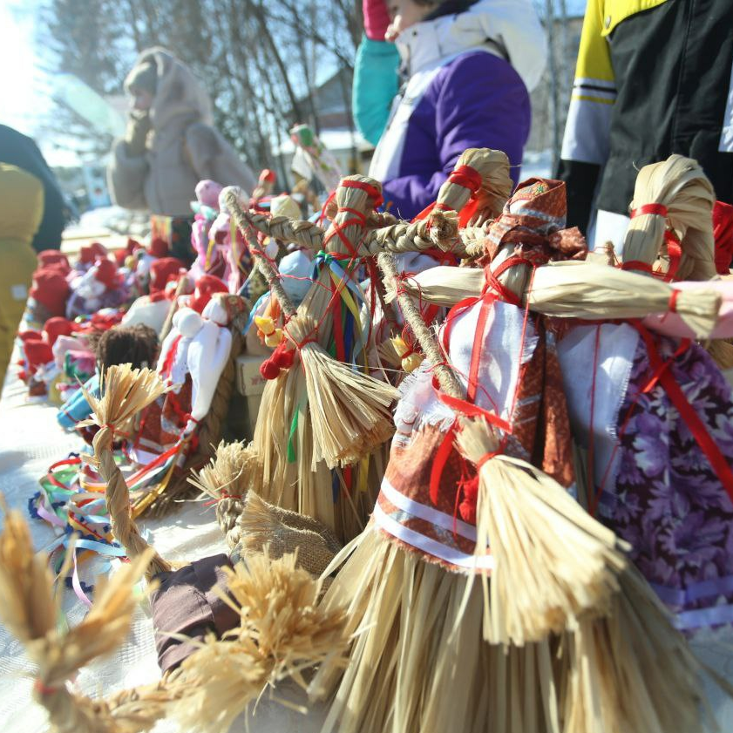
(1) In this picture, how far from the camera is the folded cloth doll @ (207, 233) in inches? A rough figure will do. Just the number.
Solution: 36
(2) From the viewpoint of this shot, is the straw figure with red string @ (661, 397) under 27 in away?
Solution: yes
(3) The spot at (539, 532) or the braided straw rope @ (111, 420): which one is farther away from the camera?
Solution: braided straw rope @ (111, 420)
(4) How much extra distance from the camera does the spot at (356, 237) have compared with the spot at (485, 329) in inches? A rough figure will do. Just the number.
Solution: 5
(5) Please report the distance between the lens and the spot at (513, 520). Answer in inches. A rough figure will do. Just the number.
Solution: 13
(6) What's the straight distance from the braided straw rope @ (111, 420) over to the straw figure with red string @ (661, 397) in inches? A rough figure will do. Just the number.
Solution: 14
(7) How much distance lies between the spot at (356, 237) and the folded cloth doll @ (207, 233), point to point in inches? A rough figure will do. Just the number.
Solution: 19
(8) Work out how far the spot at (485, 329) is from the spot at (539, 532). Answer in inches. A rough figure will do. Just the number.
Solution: 5
